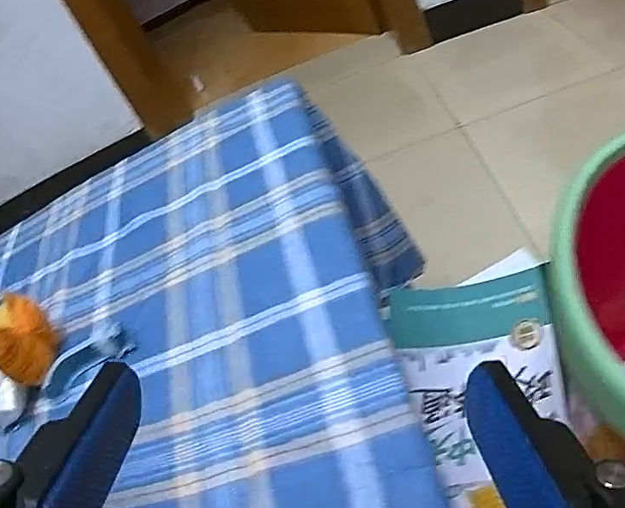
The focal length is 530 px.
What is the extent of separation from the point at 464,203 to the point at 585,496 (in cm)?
103.8

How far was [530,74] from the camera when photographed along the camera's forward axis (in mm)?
1283

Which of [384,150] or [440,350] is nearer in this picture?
[440,350]

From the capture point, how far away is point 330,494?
210 millimetres

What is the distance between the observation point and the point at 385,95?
4.838 feet

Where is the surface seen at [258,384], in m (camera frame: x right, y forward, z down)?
(-0.027, 0.265, 0.067)

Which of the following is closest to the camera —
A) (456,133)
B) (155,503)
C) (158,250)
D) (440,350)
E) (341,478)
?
(341,478)

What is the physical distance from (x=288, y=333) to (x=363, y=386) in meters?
0.057

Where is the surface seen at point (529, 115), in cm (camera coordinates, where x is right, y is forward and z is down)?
(52.9, 117.4, -33.2)

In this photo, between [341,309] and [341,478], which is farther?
[341,309]

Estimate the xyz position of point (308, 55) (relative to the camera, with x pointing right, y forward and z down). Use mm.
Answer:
(-12, 1875, -741)

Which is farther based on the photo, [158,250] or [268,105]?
[268,105]

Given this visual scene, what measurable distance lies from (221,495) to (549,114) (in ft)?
3.917

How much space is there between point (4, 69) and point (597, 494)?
1.844 meters

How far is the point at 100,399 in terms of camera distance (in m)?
0.100

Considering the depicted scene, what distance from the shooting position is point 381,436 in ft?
0.721

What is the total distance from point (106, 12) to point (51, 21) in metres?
0.183

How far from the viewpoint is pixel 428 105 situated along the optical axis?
1.357 metres

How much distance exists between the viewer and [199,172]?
1.407 ft

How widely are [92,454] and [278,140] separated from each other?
0.347m

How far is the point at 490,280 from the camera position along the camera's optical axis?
56.9 cm

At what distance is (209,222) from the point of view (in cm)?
37.6

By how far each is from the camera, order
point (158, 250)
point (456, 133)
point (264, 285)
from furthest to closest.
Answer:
point (456, 133) > point (158, 250) > point (264, 285)
